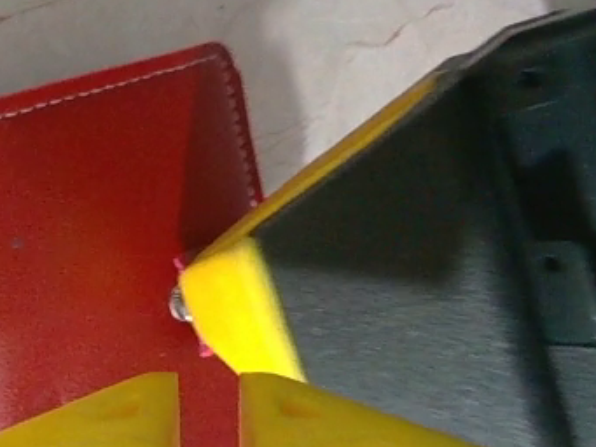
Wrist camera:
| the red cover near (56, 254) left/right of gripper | left |
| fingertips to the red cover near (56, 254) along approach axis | 40 millimeters |
